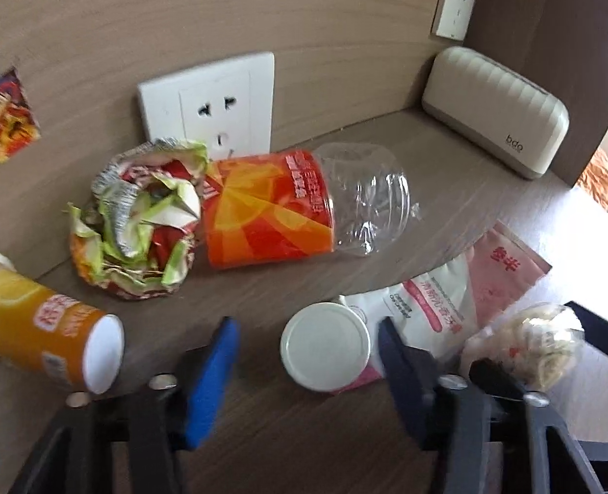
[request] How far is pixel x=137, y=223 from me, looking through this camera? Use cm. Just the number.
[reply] 11.5
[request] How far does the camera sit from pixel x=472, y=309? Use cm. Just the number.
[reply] 14.3
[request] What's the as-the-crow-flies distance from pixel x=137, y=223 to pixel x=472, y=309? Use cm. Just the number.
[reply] 17.1
